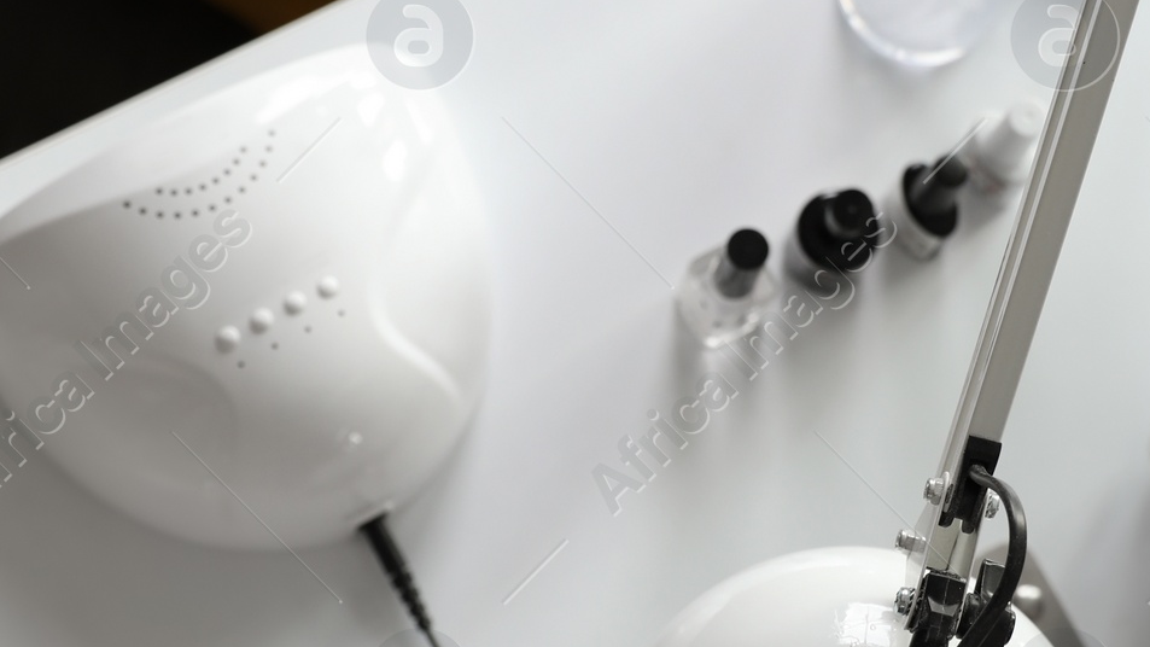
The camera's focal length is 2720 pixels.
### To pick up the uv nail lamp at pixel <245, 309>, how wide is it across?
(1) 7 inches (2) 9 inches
(1) 7 inches

